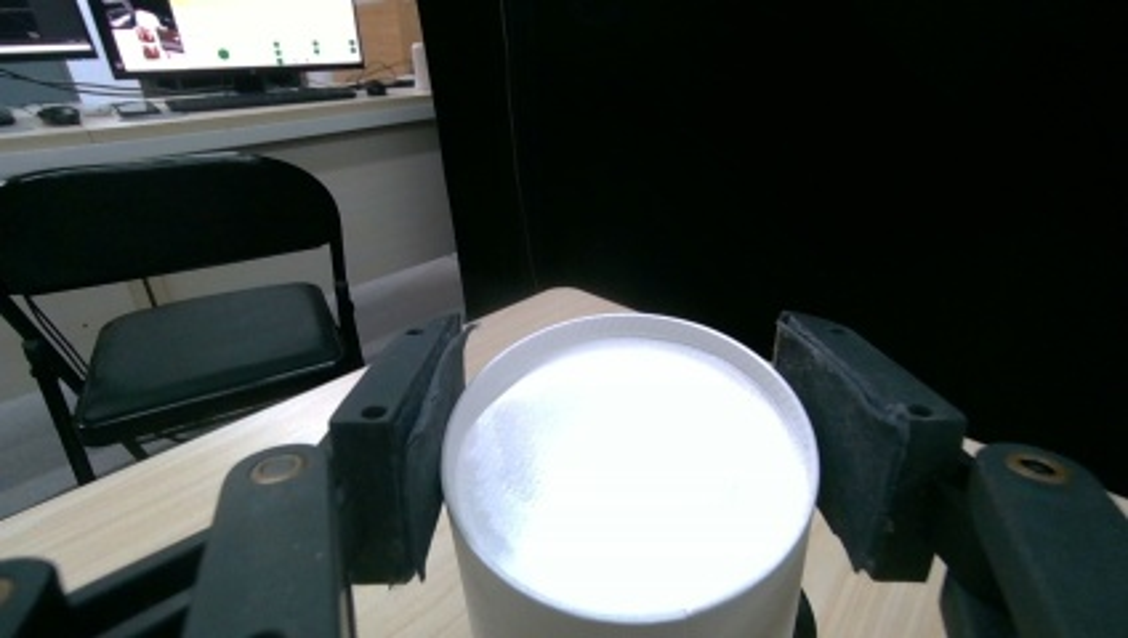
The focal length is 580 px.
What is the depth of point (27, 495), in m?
1.047
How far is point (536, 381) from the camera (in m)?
0.094
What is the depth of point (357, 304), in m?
1.609
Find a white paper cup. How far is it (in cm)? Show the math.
Position in the image: (631, 455)
Edges: (442, 475), (818, 475)
Size in pixels = 818 - 442 = 376 px
Physical size: about 5.0 cm
Depth = focal length * physical size / size in pixels = 580 * 5.0 / 376 = 7.7 cm
